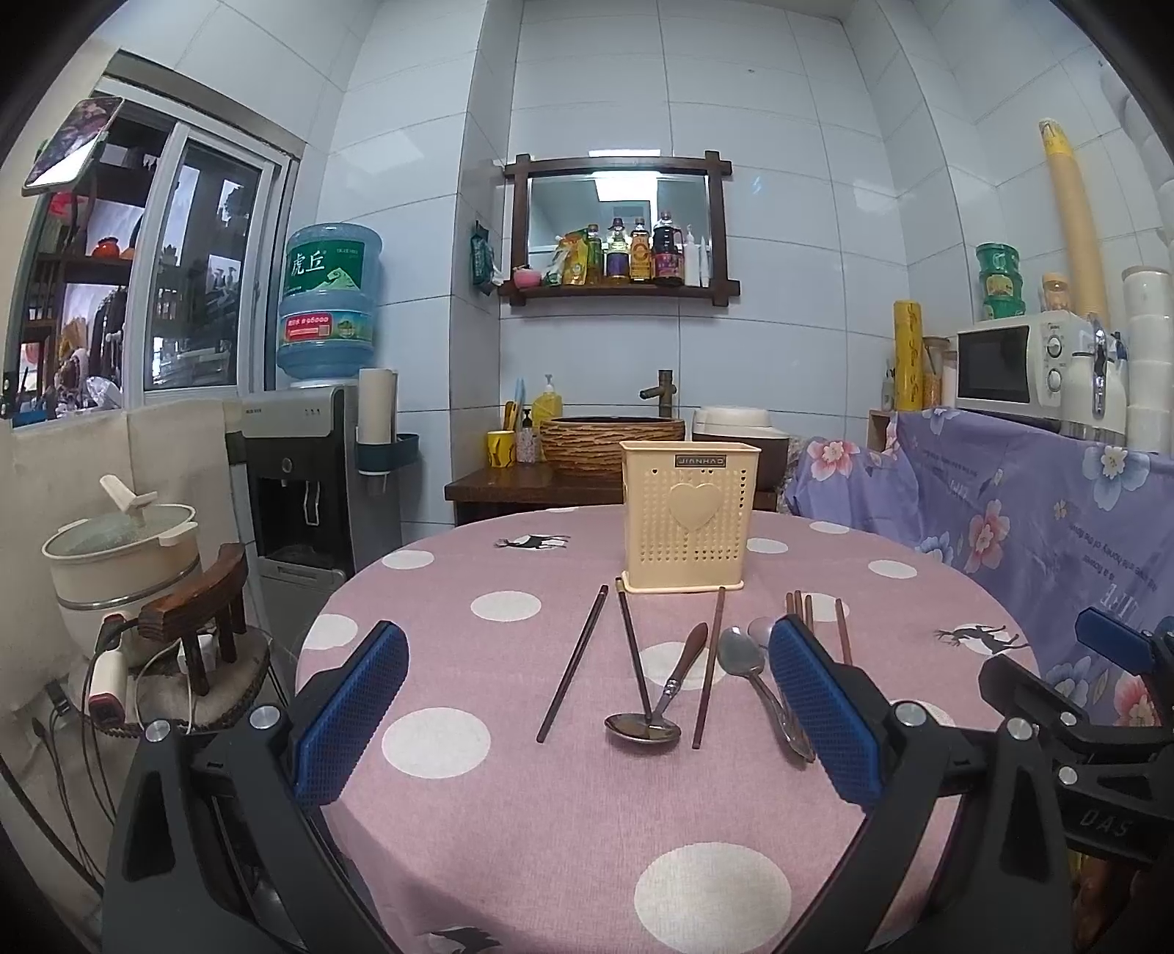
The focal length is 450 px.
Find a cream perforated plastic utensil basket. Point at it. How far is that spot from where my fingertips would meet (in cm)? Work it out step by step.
Where the fingertips would meet: pixel (587, 610), depth ≈ 13.1 cm
Cream perforated plastic utensil basket: pixel (687, 494), depth ≈ 44.6 cm
Ahead = object depth - fingertip depth = 44.6 - 13.1 = 31.5 cm
Right of the fingertips ≈ 9.9 cm
Down from the fingertips ≈ -3.3 cm
Straight-line distance = √(ahead² + right² + down²) = √(31.5² + 9.9² + (-3.3)²) = 33.2 cm
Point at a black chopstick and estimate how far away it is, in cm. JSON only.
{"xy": [596, 607], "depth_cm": 42.9}
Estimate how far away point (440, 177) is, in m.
0.96
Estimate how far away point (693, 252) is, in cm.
124.0
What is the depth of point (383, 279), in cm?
103.7
